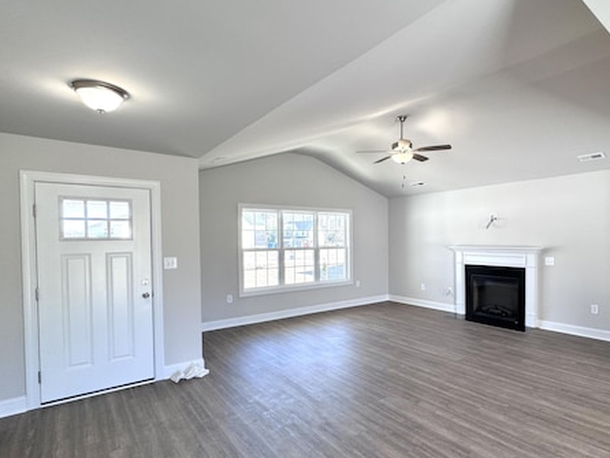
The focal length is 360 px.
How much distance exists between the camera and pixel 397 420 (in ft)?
9.18

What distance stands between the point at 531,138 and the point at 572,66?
1.68 m

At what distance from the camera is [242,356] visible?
4.73 m

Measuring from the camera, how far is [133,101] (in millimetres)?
2632

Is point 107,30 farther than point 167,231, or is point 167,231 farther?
point 167,231

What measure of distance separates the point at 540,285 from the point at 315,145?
4.41 meters

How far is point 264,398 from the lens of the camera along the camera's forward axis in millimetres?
3413

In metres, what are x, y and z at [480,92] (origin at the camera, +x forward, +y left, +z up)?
(3.53, -1.84, 1.41)

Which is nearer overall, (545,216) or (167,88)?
(167,88)

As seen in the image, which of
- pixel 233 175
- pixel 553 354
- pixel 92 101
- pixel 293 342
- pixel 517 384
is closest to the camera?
pixel 92 101

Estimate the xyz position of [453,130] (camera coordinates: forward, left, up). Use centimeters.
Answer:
(463, -204, 132)

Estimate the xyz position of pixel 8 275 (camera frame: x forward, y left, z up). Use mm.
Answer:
(3468, 2503, -421)

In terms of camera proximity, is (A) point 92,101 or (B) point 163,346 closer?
(A) point 92,101

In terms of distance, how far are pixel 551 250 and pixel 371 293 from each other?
12.7 ft

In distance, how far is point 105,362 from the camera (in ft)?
12.5

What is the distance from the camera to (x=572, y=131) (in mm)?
3933

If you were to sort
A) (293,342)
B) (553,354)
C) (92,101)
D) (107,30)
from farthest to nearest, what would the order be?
(293,342)
(553,354)
(92,101)
(107,30)

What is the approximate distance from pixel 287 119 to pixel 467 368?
3.31 m

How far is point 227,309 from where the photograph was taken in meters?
6.31

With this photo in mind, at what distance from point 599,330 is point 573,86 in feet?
11.7

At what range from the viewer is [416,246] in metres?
7.54

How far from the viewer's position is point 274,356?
465 cm

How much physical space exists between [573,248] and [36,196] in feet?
21.7
